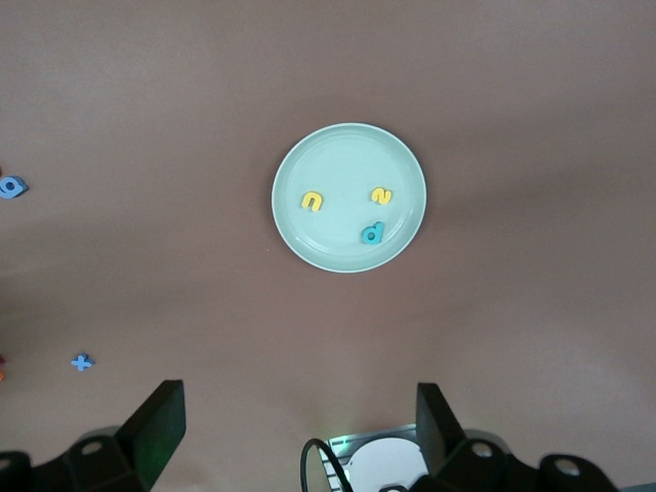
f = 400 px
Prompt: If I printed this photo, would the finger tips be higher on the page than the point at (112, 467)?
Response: Yes.

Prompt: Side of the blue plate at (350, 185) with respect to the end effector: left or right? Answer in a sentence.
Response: To line up with the blue plate, the gripper must shift right.

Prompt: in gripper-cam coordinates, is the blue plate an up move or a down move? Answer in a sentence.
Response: In the wrist camera image, pointing straight at the blue plate requires the gripper to move up.

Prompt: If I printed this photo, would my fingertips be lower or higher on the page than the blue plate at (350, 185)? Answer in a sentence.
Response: The fingertips are lower in the photo.

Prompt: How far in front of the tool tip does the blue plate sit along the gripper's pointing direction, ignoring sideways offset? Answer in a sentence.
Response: The approach depth from the fingertips to the blue plate is about 14.6 inches.

